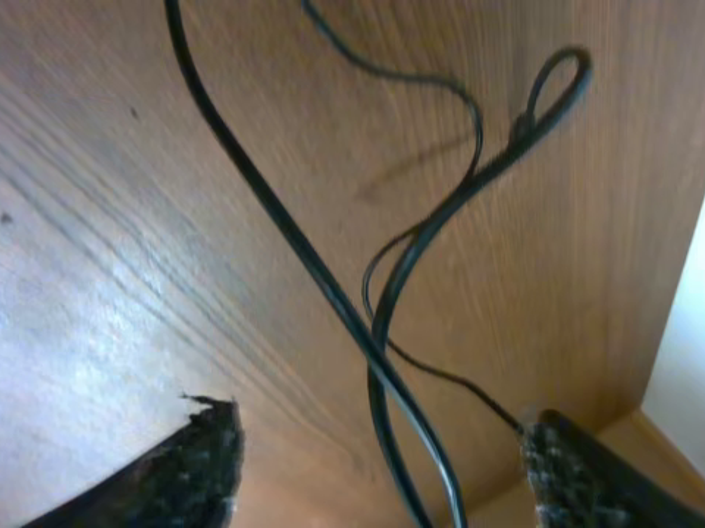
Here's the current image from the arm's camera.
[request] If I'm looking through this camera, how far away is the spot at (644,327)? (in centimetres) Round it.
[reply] Roughly 57 cm.
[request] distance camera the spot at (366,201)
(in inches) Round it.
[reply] Roughly 11 in from the viewpoint.
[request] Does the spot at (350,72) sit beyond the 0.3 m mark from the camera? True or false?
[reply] false
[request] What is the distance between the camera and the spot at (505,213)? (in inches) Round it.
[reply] Close to 13 in.
